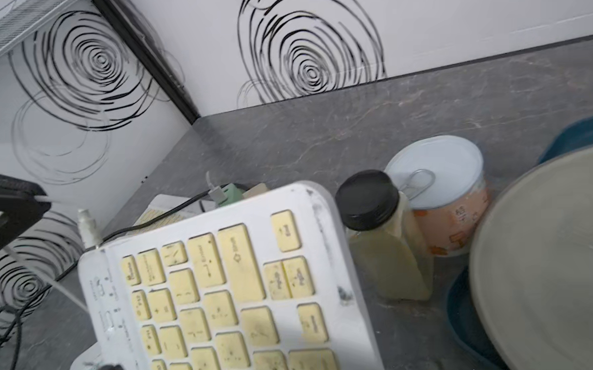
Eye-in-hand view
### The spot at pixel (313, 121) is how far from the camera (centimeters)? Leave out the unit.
56.1

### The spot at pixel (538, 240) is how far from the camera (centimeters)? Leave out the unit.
24.9

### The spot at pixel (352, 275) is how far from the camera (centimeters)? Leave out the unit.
11.2

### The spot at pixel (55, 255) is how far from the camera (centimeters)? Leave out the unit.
71.5

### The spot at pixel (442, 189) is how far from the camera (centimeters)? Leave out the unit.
25.9

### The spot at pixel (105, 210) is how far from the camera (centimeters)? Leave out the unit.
78.9

